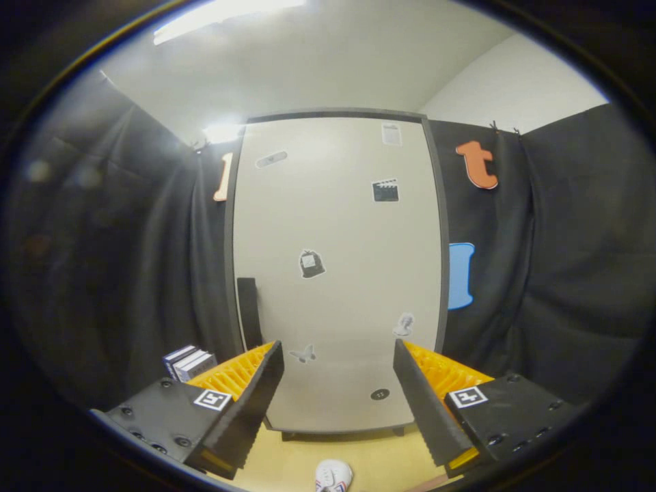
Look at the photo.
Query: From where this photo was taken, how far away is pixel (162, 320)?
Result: 70.5 centimetres
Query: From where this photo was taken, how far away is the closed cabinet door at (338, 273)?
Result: 33.8 centimetres
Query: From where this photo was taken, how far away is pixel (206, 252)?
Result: 93.4 centimetres
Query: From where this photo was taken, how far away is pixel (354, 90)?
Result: 140.0 centimetres
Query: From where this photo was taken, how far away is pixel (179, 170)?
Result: 87.2 centimetres
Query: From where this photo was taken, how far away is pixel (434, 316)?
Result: 32.6 centimetres
